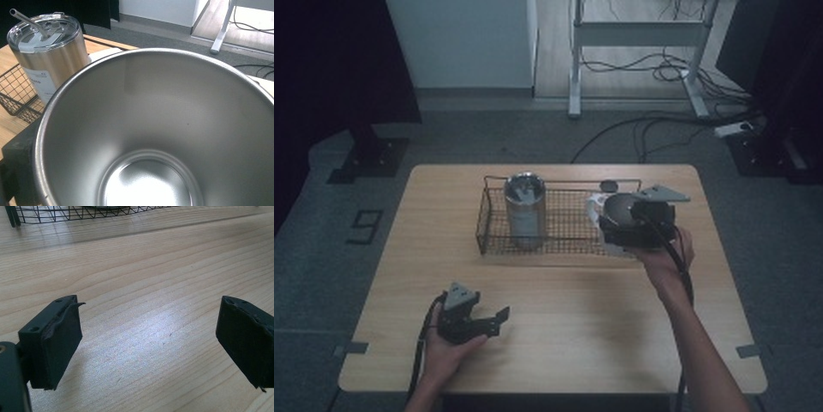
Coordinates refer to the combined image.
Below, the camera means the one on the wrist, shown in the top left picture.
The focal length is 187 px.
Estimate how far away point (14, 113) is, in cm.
34.8
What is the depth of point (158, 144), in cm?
12.0
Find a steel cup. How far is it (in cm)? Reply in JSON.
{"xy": [173, 129], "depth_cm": 11.1}
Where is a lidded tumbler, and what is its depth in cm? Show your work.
Location: (51, 51)
Edge pixels: (23, 68), (82, 33)
Size in the image = √((82 - 23)² + (68 - 33)²) = 69 px
Actual size ≈ 8.3 cm
Depth = focal length × actual size / size in the image = 187 × 8.3 / 69 = 22.5 cm
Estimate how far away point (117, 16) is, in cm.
200.4
